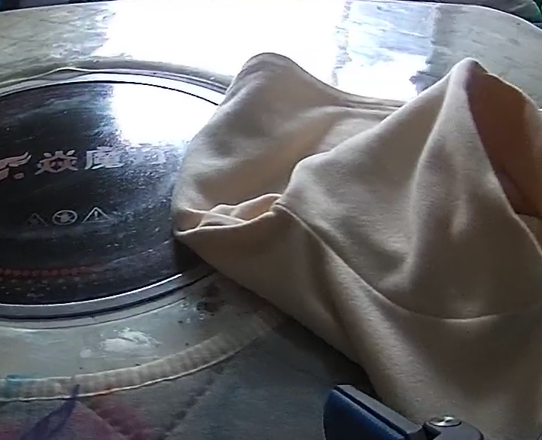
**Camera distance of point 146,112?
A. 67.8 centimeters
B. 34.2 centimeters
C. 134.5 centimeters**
B

